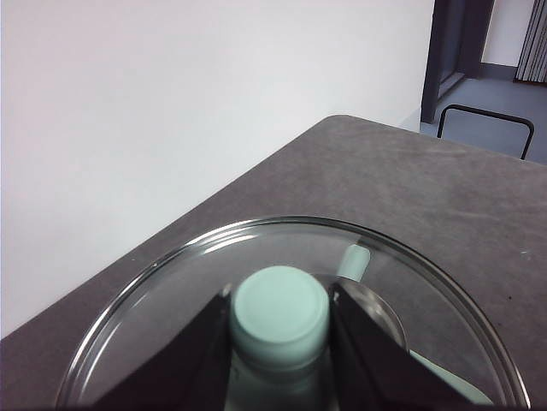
[INFO] depth of the point at 129,72: 562 mm.
[INFO] camera depth of the point at 297,121: 925 mm.
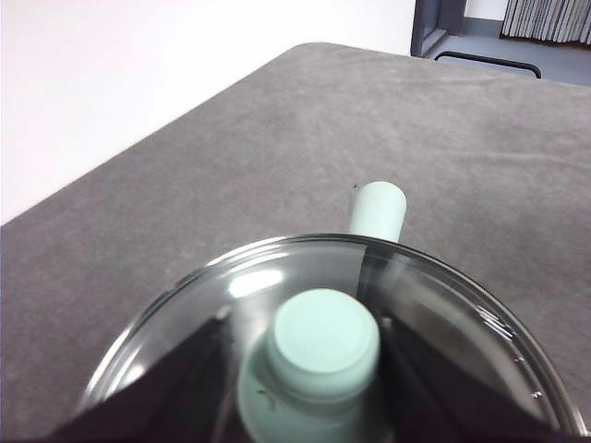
[INFO] depth of the mint knob @ 323,346: 105 mm.
[INFO] camera depth of the lid @ 480,305: 153 mm.
